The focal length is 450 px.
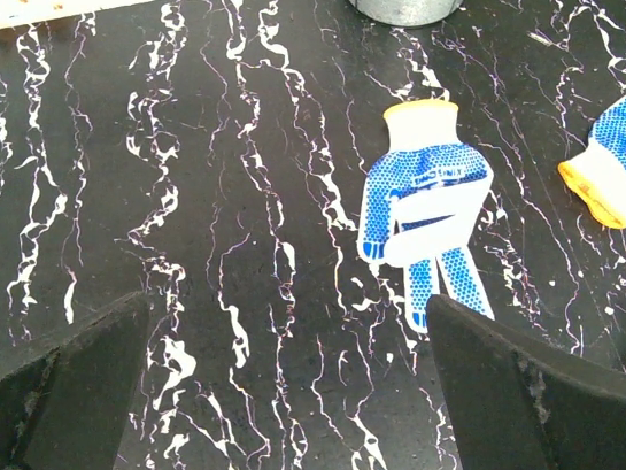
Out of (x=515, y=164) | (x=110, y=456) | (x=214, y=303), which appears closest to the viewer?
(x=110, y=456)

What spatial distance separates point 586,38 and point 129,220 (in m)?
0.507

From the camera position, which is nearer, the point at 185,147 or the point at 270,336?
the point at 270,336

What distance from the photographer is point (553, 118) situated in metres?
0.455

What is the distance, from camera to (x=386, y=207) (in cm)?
41.4

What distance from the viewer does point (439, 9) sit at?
486 millimetres

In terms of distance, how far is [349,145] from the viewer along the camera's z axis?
17.46 inches

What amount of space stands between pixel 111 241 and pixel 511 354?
1.261ft

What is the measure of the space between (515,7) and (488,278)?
1.047 ft

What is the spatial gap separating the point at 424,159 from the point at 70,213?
337mm

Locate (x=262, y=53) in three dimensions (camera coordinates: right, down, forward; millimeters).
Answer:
(-55, -195, 487)

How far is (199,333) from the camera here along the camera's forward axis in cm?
37.4

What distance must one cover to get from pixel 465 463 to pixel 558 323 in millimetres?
308

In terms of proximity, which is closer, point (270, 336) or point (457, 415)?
point (457, 415)

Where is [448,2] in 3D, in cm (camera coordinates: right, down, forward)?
(14.2, -24.3, 48.3)

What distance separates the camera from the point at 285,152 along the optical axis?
44.0cm

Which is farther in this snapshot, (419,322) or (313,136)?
(313,136)

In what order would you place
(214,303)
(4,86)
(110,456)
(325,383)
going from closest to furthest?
(110,456) < (325,383) < (214,303) < (4,86)

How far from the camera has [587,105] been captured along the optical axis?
0.462m

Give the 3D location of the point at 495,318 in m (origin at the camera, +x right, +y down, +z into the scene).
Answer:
(0.152, 0.070, 0.381)

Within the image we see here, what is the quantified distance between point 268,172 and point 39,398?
361mm

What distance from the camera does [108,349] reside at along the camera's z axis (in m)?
0.114

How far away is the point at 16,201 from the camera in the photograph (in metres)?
0.420
